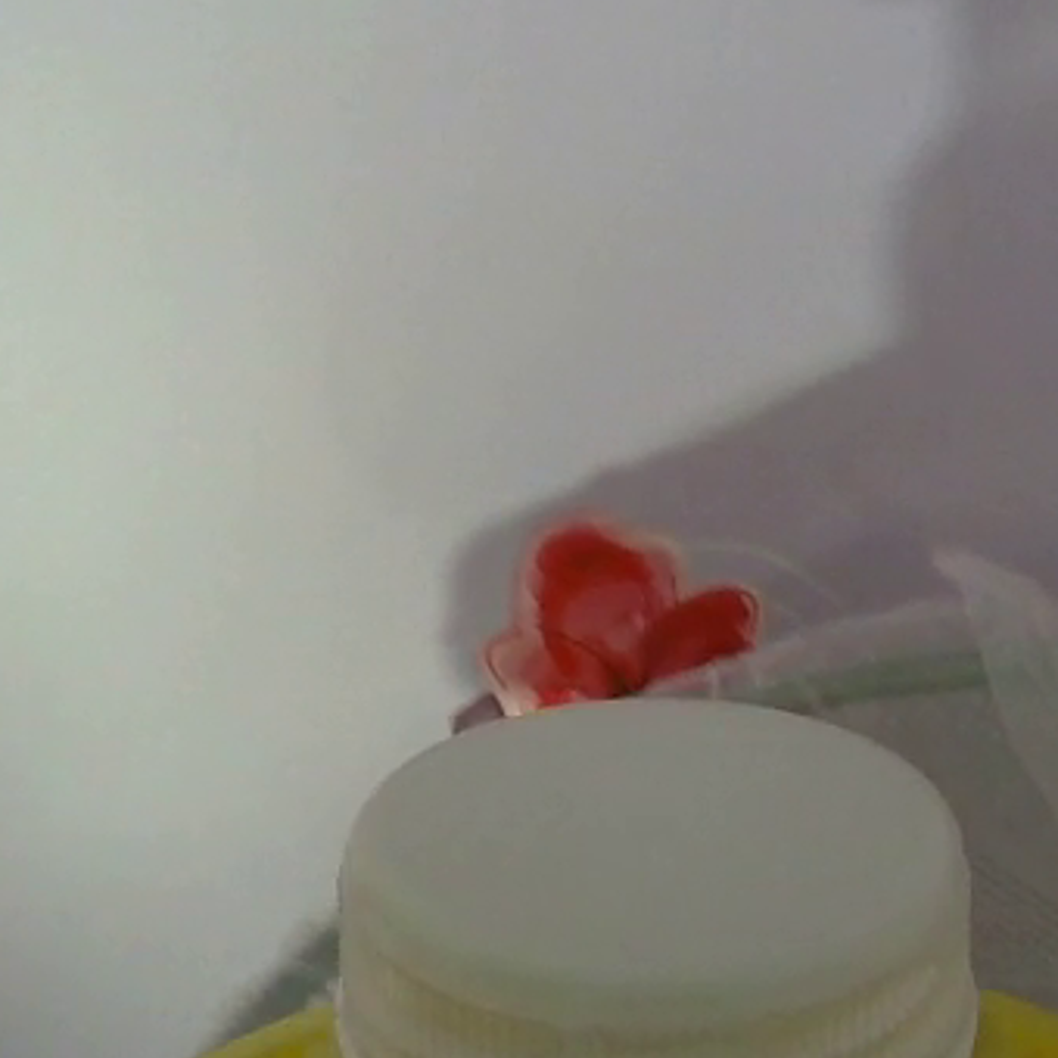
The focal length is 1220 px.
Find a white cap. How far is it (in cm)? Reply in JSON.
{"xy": [655, 935], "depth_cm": 6.9}
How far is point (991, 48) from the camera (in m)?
0.242
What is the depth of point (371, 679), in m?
0.295
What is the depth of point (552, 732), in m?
0.094
